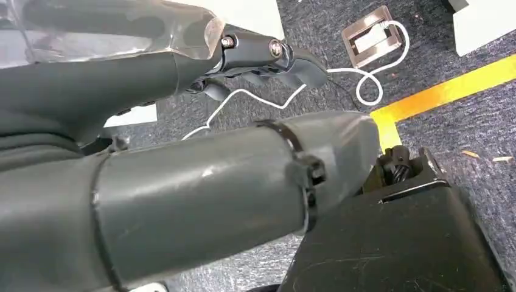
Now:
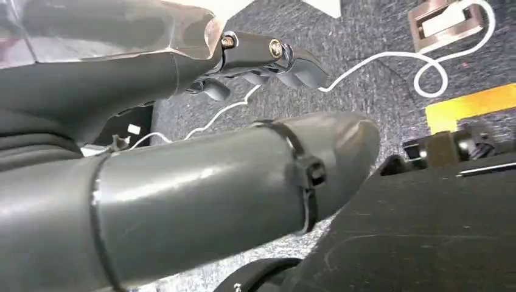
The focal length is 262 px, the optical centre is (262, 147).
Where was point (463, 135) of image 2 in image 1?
[386, 160]
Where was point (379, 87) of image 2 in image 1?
[328, 100]
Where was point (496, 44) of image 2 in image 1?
[413, 56]
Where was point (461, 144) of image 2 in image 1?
[385, 167]
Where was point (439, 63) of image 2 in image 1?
[373, 75]
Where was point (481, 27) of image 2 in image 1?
[399, 43]
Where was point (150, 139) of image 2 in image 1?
hidden
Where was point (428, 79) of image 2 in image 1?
[366, 89]
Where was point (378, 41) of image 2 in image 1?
[321, 58]
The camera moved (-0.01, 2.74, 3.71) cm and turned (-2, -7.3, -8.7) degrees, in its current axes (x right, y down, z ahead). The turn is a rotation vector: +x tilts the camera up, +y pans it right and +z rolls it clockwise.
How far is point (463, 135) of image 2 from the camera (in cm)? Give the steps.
In image 1: (386, 160)
Lens distortion: small
Without the rotation = (386, 160) rotated by (2, 7.3, 8.7) degrees = (426, 174)
Parallax in y = 174 − 135 = 39 px
Pixels from centre = 174 − 147 = 27 px
Depth = (focal length × move down − pixels from centre × move ahead) / parallax = (262 × 2.74 − 27 × 3.71) / 39 = (717.88 − 100.17) / 39 = 617.71 / 39 = 15.8 cm
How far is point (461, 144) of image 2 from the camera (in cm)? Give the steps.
In image 1: (385, 167)
Lens distortion: small
Without the rotation = (385, 167) rotated by (2, 7.3, 8.7) degrees = (424, 181)
Parallax in x = 424 − 461 = -37 px
Pixels from centre = 424 − 262 = 162 px
Depth = (focal length × move right − pixels from centre × move ahead) / parallax = (262 × (-0.01) − 162 × 3.71) / (-37) = (-2.62 − 601.02) / (-37) = -603.64 / (-37) = 16.3 cm
